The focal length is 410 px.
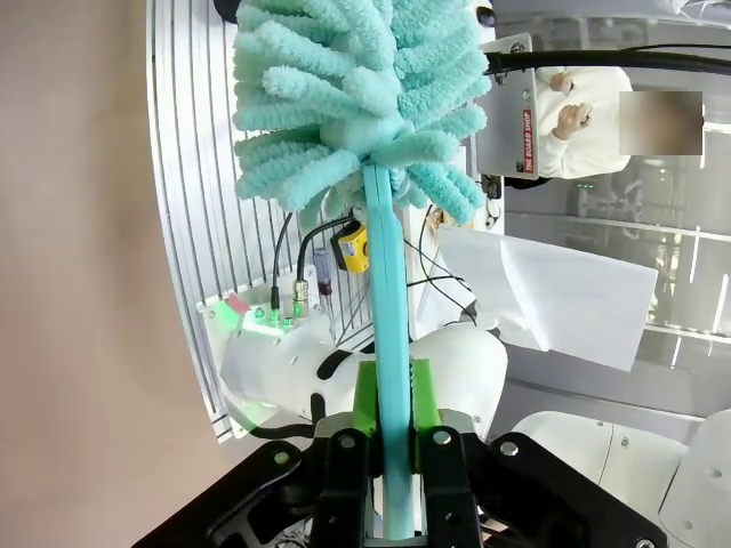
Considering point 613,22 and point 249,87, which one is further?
point 613,22

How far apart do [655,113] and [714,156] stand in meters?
1.283

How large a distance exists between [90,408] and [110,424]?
0.092 ft

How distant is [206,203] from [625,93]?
1375mm

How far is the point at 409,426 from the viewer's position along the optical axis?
0.112 metres

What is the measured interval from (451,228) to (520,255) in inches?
4.81

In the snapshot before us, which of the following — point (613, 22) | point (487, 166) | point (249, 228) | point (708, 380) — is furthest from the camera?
point (708, 380)

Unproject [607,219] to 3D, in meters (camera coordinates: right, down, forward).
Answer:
(1.548, -0.393, 2.352)

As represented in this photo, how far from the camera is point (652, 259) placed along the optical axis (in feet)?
7.275

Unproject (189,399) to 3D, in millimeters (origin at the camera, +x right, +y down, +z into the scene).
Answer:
(-196, 130, 415)

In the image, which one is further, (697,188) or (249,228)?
(697,188)

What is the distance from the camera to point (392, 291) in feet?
0.358

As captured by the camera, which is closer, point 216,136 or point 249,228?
point 216,136

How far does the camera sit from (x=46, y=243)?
0.275 m

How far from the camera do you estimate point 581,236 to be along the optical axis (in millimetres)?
2490

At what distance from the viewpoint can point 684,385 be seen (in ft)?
7.242

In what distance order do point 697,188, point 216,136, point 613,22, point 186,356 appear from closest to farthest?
point 186,356, point 216,136, point 613,22, point 697,188

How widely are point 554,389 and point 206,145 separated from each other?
10.134ft

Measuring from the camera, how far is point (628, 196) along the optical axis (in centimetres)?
221.8

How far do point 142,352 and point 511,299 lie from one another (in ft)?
2.038

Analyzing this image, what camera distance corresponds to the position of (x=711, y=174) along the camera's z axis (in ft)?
5.908

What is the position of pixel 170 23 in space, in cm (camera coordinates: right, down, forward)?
(-27.2, -35.6, 45.0)

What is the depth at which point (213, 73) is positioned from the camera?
524 mm
